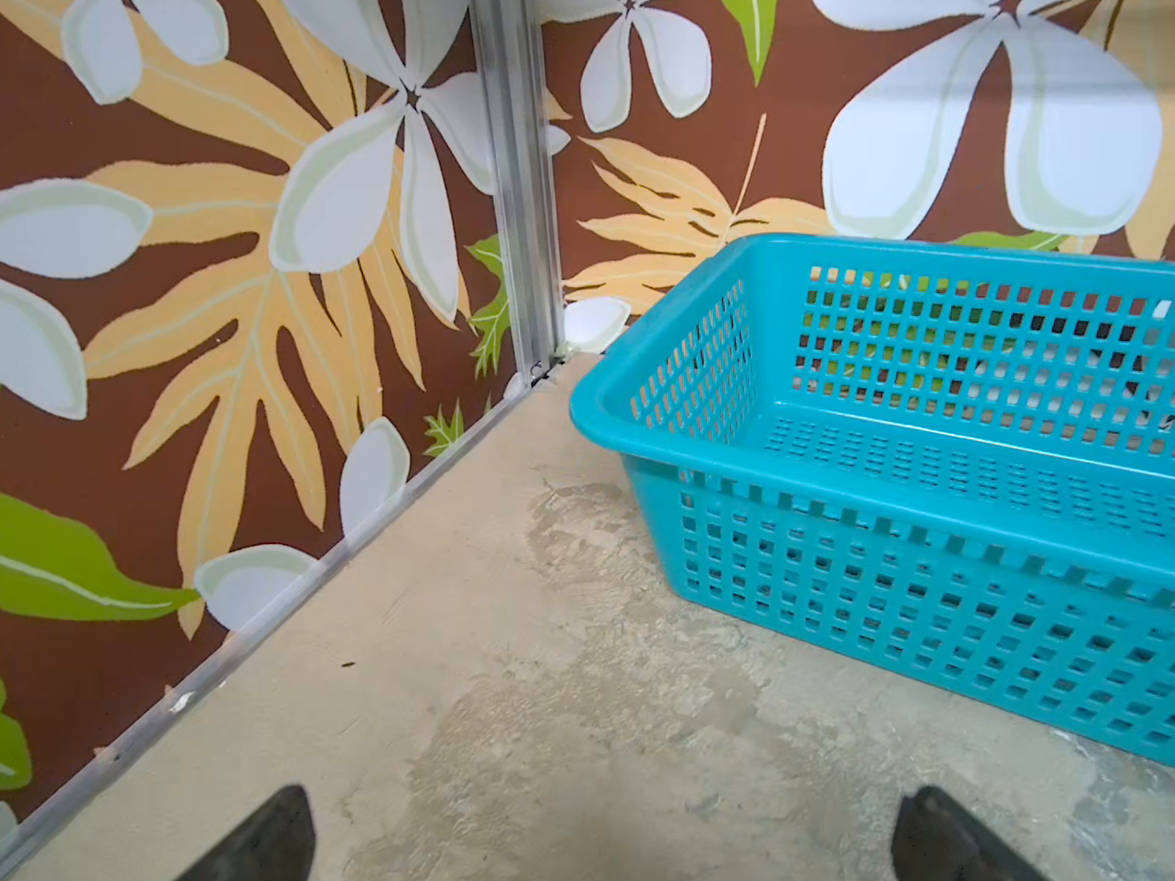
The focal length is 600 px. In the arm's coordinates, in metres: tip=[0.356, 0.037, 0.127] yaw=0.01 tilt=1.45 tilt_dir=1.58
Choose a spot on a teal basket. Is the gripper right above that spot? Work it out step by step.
Teal basket: at (1087, 486)
Spot straight below the gripper: below the picture
Offset right in the picture: about 0.269 m
Offset up in the picture: about 0.228 m
Picture right, in the arm's axes = (cos(yaw), sin(yaw)) = (cos(0.01), sin(0.01)) = (1.000, 0.010)
Picture up, in the arm's axes = (-sin(yaw), cos(yaw)) = (-0.010, 1.000)
Move = offset right * picture right + offset up * picture up = 0.269 * (1.000, 0.010) + 0.228 * (-0.010, 1.000) = (0.267, 0.231) m
Goal = tip + move = (0.356, 0.037) + (0.267, 0.231) = (0.623, 0.268) m
Distance to move = sqrt(0.267^2 + 0.231^2) = 0.353 m
Lined up (within 0.02 m)? 0.353 >= 0.02, so no
